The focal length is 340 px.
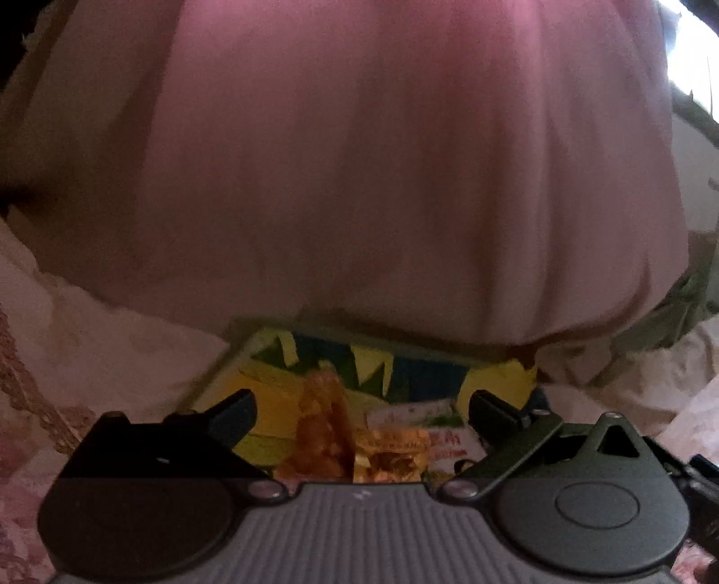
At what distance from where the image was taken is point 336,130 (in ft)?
1.39

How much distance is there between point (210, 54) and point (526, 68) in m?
0.42

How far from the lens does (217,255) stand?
501mm

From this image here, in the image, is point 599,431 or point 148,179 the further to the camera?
point 148,179

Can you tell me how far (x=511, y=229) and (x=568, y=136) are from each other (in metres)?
0.14

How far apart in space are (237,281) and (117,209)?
0.953 feet

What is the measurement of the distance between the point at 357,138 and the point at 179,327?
1.137 feet

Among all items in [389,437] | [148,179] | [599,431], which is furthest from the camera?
[148,179]

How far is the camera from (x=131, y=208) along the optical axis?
17.94 inches

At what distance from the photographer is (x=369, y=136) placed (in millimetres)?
420

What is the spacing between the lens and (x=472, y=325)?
0.42 m

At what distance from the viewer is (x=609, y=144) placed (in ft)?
0.96

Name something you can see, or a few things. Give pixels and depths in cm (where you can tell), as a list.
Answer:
- orange clear packet (321,426)
- big pink quilt (381,179): 43.3 cm
- yellow snack packet (395,453): 25.9 cm
- shallow box (233,356): 34.2 cm

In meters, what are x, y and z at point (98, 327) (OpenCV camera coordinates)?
(-0.339, 0.021, 0.322)

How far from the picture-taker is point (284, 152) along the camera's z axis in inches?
17.02

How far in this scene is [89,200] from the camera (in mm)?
474

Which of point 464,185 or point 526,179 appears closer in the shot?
point 526,179

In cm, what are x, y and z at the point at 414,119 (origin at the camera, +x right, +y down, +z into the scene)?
(6.6, -25.4, 38.6)
